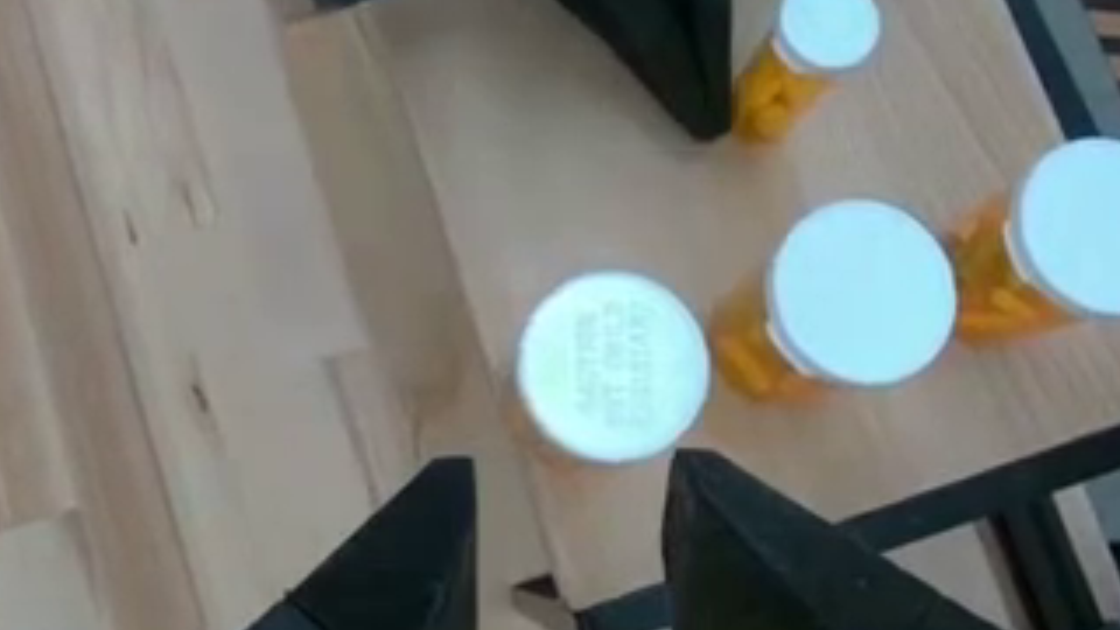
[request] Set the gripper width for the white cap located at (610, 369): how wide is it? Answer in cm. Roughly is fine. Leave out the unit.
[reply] 5
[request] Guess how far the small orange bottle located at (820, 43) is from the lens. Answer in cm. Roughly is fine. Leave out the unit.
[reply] 29
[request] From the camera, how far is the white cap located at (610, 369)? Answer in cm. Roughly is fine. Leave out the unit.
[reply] 27
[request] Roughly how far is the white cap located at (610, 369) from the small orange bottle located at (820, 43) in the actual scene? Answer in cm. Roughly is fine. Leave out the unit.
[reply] 10
